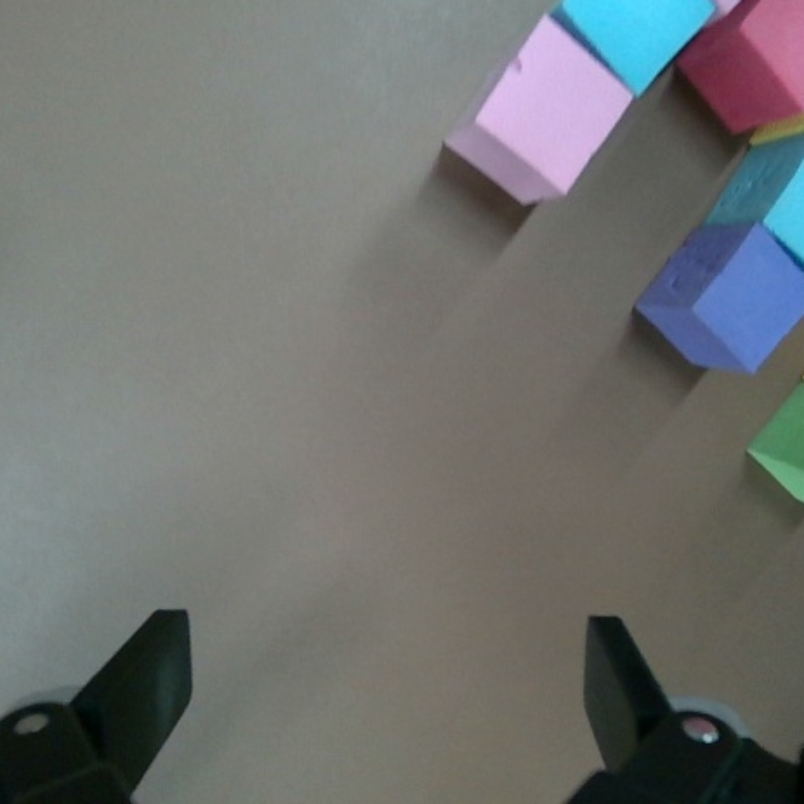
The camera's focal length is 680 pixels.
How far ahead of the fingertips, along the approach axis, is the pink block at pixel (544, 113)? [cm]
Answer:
Still 17.7 cm.
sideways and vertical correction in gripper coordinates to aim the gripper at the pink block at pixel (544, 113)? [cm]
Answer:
The sideways and vertical offset from the gripper's axis to the pink block at pixel (544, 113) is 6.4 cm right and 18.4 cm up.
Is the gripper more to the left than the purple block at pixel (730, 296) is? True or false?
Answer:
true
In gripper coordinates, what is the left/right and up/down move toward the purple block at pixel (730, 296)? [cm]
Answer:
The gripper should go 17.3 cm right and 9.8 cm up.
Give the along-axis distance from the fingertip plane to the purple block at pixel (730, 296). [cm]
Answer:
Around 21.3 cm forward.
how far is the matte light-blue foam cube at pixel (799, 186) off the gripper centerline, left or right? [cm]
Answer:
I'd say 21.0 cm right.
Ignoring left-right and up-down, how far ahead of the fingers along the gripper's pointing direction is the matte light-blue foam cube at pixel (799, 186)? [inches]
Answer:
About 8.5 in, forward only.
